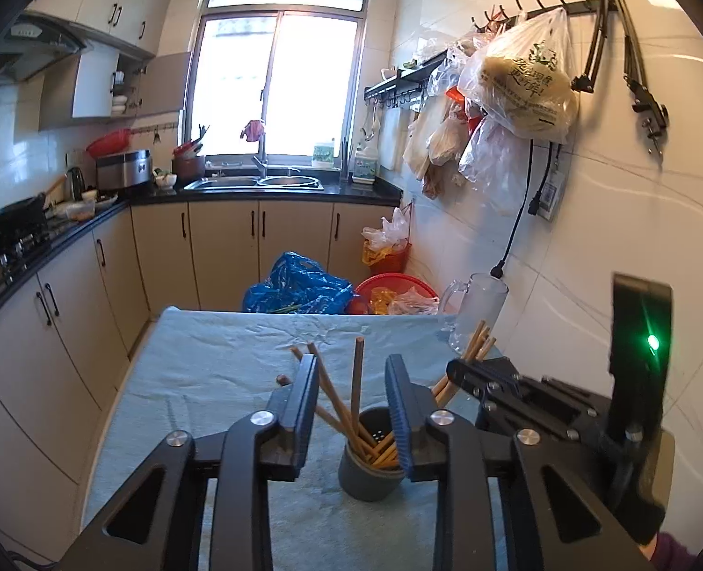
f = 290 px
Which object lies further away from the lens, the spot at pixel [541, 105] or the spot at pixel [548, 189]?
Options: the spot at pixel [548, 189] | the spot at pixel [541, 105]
the spot at pixel [548, 189]
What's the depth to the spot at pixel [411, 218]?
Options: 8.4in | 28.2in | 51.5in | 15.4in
51.5in
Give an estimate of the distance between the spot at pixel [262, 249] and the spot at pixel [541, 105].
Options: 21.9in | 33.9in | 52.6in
52.6in
